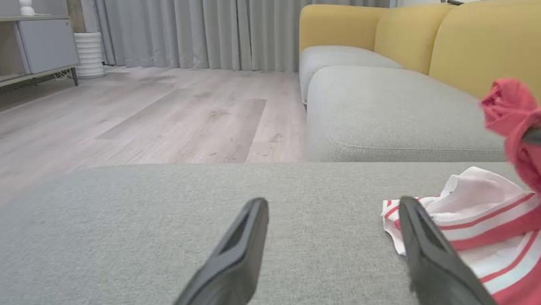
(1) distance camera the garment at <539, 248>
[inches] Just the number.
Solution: 8.3
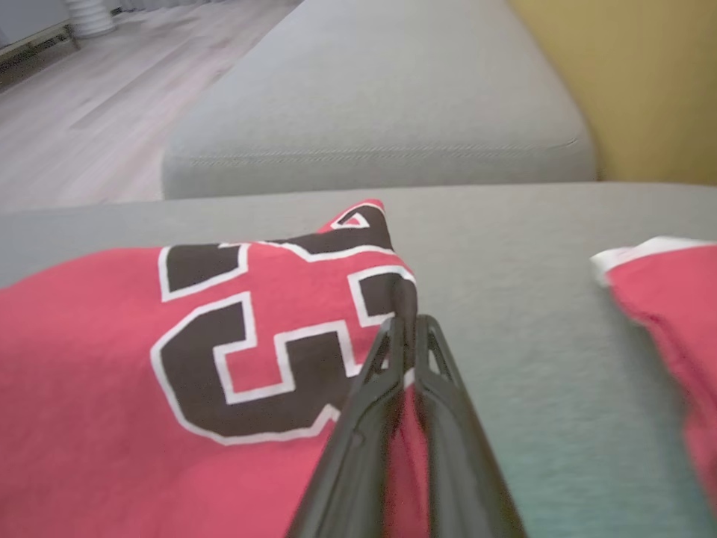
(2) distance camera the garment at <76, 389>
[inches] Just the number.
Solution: 4.3
